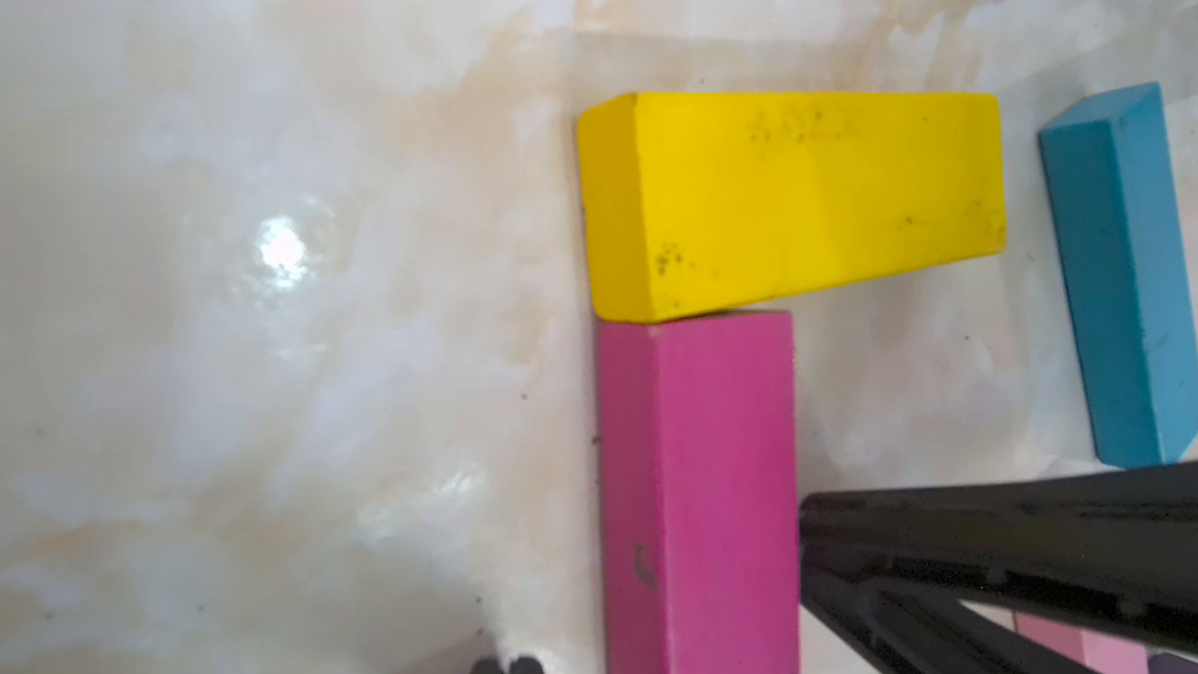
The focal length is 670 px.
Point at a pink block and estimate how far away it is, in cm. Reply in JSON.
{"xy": [695, 382], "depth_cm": 9.5}
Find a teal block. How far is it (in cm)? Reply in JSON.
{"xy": [1107, 142], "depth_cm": 15.4}
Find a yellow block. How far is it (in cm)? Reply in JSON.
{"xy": [748, 195], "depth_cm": 9.8}
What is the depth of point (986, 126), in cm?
12.7
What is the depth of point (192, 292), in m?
0.078
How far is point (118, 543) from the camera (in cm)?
7.5
